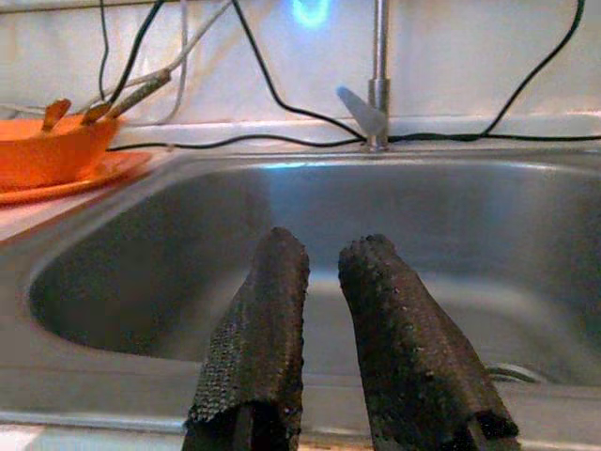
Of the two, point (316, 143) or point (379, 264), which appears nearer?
point (379, 264)

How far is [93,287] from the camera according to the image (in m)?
0.273

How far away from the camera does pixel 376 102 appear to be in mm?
460

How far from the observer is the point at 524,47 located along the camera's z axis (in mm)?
467

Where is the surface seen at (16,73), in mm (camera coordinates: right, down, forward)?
(-419, -219, 555)

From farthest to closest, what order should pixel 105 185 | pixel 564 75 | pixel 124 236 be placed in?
pixel 564 75, pixel 105 185, pixel 124 236

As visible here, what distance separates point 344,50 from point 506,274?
0.346m

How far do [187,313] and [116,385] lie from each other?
294 mm

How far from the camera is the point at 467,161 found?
0.434m

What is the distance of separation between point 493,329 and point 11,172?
0.520 meters

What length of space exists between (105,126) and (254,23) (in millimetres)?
243

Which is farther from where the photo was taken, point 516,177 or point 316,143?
point 316,143

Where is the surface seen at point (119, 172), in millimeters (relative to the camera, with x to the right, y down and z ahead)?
(-186, -51, 388)

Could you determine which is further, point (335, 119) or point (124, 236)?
point (335, 119)

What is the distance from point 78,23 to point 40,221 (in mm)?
364

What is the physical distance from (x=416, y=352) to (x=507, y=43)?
532mm

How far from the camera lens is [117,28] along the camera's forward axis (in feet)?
1.669

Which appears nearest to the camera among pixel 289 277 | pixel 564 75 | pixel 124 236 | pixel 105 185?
pixel 289 277

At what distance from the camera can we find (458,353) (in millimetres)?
61

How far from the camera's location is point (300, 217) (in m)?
0.473

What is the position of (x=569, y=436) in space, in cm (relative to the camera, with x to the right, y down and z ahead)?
(7.0, 5.6, 9.8)

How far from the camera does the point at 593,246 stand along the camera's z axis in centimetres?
35.7

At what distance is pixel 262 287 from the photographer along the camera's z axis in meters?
0.074
